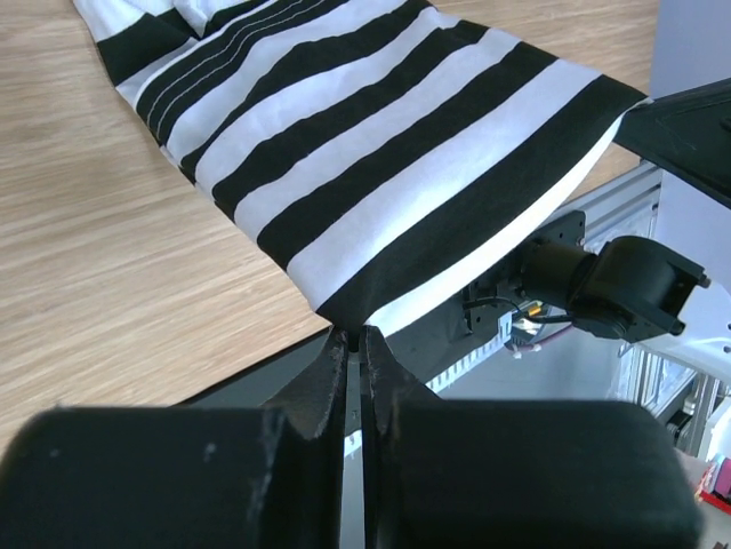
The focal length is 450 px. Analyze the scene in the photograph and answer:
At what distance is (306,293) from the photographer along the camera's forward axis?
0.14 metres

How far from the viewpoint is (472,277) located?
16.2cm

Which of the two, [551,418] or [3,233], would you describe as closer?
[551,418]

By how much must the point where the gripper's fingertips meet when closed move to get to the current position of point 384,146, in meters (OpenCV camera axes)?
(0.010, -0.067, 0.018)

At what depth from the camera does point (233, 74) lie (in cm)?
19.7

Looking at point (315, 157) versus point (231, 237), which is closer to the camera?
point (315, 157)

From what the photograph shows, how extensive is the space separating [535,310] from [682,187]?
317 millimetres

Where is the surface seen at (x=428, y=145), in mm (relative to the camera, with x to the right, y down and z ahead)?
(23, -49, 167)

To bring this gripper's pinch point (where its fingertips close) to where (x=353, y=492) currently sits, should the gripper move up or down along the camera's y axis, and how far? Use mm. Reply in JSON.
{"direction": "down", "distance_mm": 182}

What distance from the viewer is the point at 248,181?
16.7 cm

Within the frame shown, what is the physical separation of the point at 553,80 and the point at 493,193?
0.07m

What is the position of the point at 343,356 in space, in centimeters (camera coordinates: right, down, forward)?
(-0.6, 2.0, 11.1)

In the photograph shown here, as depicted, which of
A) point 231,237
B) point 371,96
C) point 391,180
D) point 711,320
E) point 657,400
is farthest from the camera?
point 657,400

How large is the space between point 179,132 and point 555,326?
50.5cm

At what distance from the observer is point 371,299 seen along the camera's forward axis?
0.468 feet

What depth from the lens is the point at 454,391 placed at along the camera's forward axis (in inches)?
18.71

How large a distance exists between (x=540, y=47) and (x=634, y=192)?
0.29m

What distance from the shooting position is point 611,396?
29.81 inches

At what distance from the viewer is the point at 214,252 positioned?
279mm

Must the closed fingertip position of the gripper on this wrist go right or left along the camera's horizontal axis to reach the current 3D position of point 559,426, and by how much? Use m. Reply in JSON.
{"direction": "right", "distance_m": 0.018}

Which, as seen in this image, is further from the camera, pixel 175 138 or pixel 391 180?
pixel 175 138

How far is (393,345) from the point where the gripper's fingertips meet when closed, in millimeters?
250

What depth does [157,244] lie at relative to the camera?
25.7cm

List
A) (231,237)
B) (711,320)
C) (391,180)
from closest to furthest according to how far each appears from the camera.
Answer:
(391,180) < (231,237) < (711,320)

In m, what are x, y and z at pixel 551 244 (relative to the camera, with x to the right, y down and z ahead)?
(0.187, -0.033, 0.453)

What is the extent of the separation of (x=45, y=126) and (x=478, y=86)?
7.93 inches

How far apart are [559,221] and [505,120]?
14.02 inches
